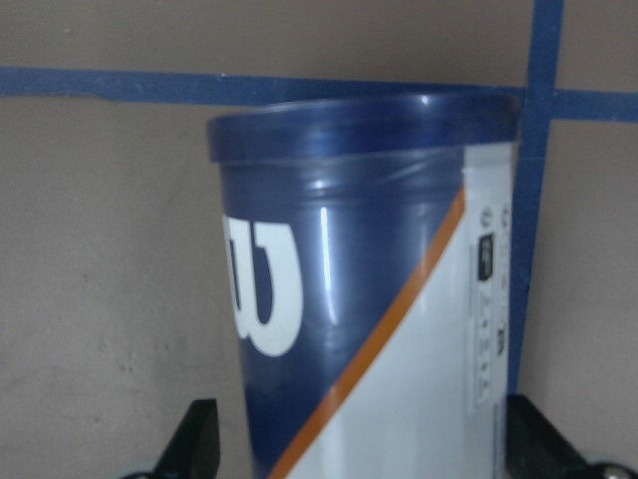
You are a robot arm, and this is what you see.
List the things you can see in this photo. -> a blue and white can, a tiled surface, gripper fingers
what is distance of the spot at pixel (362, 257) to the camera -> Around 92 millimetres.
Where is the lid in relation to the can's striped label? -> The blue lid is on the end of the can, above the striped label.
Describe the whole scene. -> A blue and white cylindrical can with an orange diagonal stripe and a blue lid is in front of the camera. Behind it is a grey-brown tiled surface with blue lines between the tiles. Dark parts of the gripper show on both sides at the bottom.
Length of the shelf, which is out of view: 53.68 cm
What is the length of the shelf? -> 53.68 cm
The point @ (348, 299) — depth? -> Around 94 millimetres.
